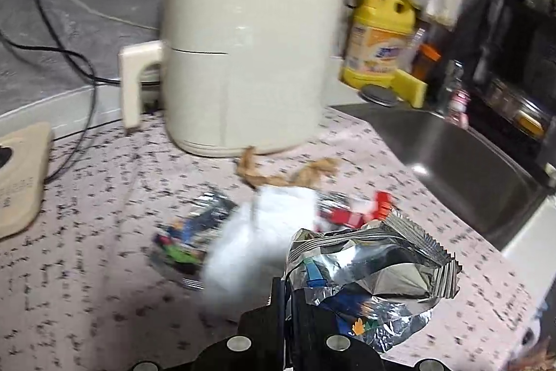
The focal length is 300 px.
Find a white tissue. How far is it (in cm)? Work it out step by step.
Pixel: (247, 257)
Edge pixels: (212, 315), (294, 187)
Size in pixels = √((294 - 212)² + (315 - 187)²) = 152 px
Real size ≈ 12.2 cm
Distance from the camera = focal length · real size / size in pixels = 300 · 12.2 / 152 = 24.1 cm
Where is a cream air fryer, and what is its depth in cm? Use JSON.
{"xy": [253, 10], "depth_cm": 23.6}
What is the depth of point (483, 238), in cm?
31.4
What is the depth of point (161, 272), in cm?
24.1
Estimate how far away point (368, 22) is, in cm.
49.6
